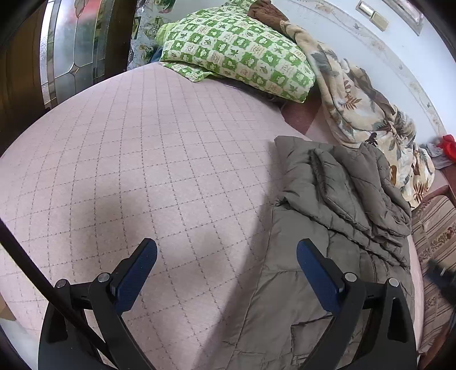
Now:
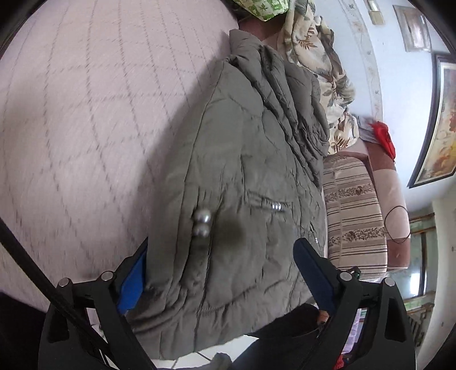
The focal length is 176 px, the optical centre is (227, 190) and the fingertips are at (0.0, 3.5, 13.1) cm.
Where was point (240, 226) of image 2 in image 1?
out of view
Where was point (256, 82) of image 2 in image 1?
[313, 216]
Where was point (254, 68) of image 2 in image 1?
[307, 202]
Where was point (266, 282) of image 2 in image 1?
out of view
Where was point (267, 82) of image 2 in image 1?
[326, 207]
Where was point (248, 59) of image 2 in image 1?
[298, 194]
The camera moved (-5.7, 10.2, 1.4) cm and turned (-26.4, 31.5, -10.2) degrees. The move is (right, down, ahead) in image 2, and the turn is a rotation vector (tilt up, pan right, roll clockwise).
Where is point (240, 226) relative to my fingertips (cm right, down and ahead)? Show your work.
In image 1: out of view, so can't triangulate
Estimated depth ≈ 14.4 cm
Right of the camera = (x − centre x) × depth / focal length = (240 − 227) × 14.4 / 176 = 1.1 cm
Down from the camera = (y − centre y) × depth / focal length = (226 − 190) × 14.4 / 176 = 2.9 cm
Offset = (right, down, depth) − fingertips = (1.1, 2.9, 14.4) − (0.0, 3.5, 13.1) = (1.1, -0.6, 1.3) cm
Would the fingertips close on that exact spot? maybe
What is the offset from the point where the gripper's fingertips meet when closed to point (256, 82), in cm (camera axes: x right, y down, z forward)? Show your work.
In image 1: (313, 216)
Lens distortion: too large to triangulate
Estimated depth ≈ 23.2 cm
Right of the camera ≈ 4.5 cm
Down from the camera ≈ -16.7 cm
Offset = (right, down, depth) − fingertips = (4.5, -16.7, 23.2) − (0.0, 3.5, 13.1) = (4.5, -20.2, 10.1) cm
Would the fingertips close on that exact spot? no
